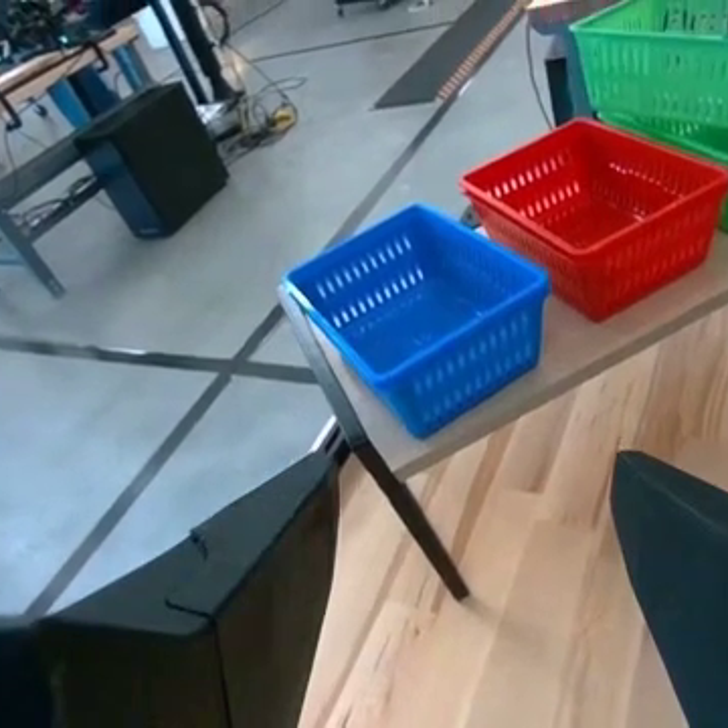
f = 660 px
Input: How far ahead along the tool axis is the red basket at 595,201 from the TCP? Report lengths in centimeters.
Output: About 42.0 cm.
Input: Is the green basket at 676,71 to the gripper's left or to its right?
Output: Hmm, right.
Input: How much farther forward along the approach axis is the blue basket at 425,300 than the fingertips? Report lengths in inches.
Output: About 14.1 in along the axis.
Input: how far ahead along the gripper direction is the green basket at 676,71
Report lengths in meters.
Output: Around 0.362 m forward.
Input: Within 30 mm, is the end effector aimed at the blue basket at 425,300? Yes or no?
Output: no
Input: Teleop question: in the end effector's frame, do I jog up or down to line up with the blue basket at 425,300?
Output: In gripper coordinates, pointing straight at the blue basket at 425,300 requires the gripper to move down.
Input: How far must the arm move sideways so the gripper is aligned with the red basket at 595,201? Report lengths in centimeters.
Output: Roughly 11.8 cm right for the red basket at 595,201.
